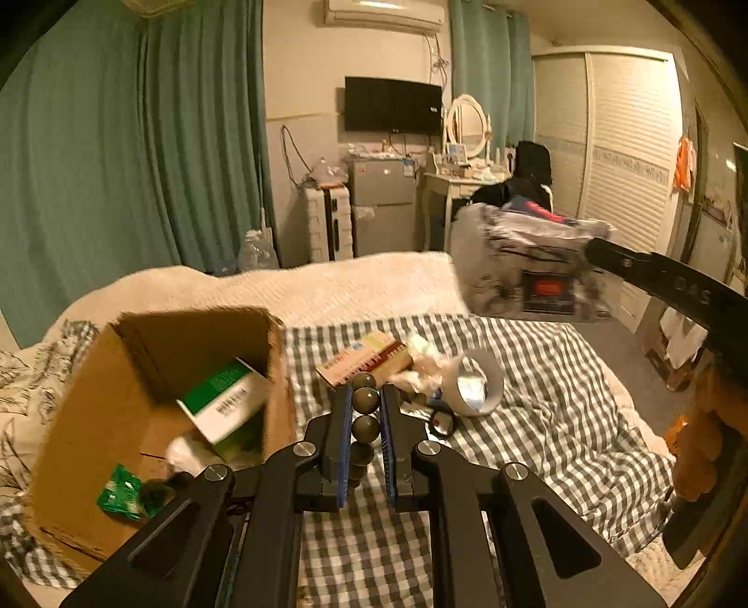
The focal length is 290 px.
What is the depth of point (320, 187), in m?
1.573
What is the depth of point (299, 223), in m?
2.029
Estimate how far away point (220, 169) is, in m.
1.678
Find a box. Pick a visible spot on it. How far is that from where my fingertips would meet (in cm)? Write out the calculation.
Where the fingertips would meet: at (362, 395), depth ≈ 13.1 cm
Box: at (377, 353), depth ≈ 35.9 cm
Forward = object depth - fingertip depth = 35.9 - 13.1 = 22.8 cm
Right of the fingertips ≈ 1.9 cm
Down from the fingertips ≈ 0.7 cm
Total distance = √(forward² + right² + down²) = √(22.8² + 1.9² + 0.7²) = 22.9 cm
